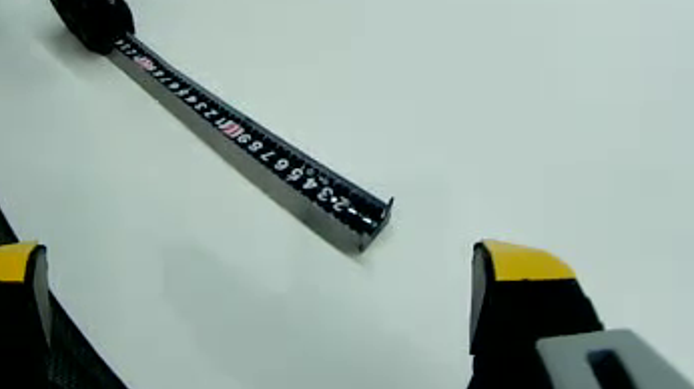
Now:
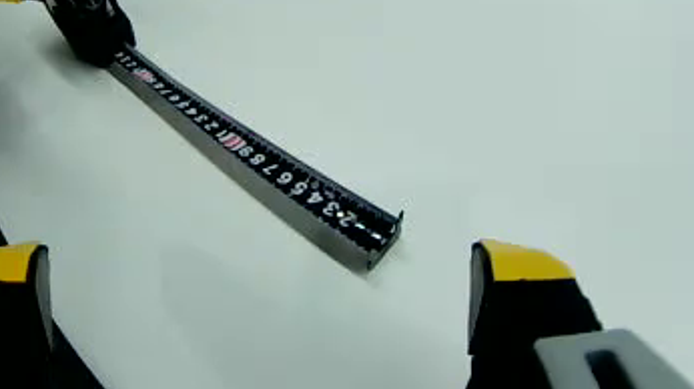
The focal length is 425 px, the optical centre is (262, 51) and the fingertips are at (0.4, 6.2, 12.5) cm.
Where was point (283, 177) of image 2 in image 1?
[280, 163]
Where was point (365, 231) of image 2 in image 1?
[357, 215]
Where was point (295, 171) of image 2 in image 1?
[291, 158]
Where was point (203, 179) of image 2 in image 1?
[201, 164]
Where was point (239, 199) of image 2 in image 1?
[237, 184]
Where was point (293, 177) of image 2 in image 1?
[290, 164]
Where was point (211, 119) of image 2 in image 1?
[210, 107]
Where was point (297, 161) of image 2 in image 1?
[293, 148]
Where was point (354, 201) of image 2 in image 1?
[346, 187]
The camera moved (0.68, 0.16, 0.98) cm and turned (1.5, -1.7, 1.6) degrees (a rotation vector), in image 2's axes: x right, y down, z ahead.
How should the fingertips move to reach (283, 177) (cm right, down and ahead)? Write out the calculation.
In image 1: (280, 163)
Lens distortion: small
Without the rotation = (280, 163) rotated by (-1.5, 1.7, -1.6) degrees = (296, 174)
Disparity in x = 296 − 283 = 13 px
Pixels from centre = 296 − 262 = 34 px
Depth = (focal length × move right − pixels from centre × move ahead) / disparity = (425 × 0.68 − 34 × 0.98) / 13 = (289 − 33.32) / 13 = 255.68 / 13 = 19.7 cm
Right of the camera ≈ 1.0 cm
Down from the camera ≈ 6.0 cm
Offset = (right, down, depth) − fingertips = (1.0, 6.0, 19.7) − (0.4, 6.2, 12.5) = (0.6, -0.2, 7.2) cm
If I closed now, would that point be between the fingertips? no
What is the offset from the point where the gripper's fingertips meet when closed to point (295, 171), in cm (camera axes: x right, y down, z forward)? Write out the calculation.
In image 1: (291, 158)
Lens distortion: too large to triangulate
Depth ≈ 20.7 cm
Right of the camera ≈ 1.7 cm
Down from the camera ≈ 6.0 cm
Offset = (right, down, depth) − fingertips = (1.7, 6.0, 20.7) − (0.4, 6.2, 12.5) = (1.3, -0.2, 8.2) cm
If I closed now, would that point be between the fingertips? no
